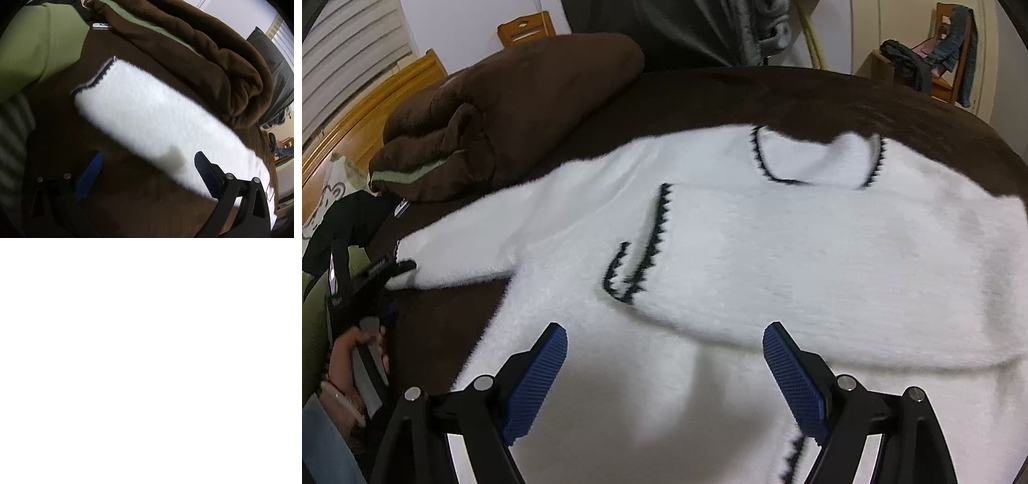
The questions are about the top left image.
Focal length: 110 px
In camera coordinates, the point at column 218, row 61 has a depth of 167 millimeters.
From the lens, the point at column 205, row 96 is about 200 millimeters away.
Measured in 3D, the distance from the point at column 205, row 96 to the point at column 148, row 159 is 170 millimeters.
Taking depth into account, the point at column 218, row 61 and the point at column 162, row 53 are 119 millimeters apart.
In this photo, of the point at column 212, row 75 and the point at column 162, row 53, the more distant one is the point at column 162, row 53.
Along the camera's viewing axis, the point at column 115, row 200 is 83 millimeters out.
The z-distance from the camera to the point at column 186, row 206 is 99 millimeters.
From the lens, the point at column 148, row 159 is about 114 millimeters away.
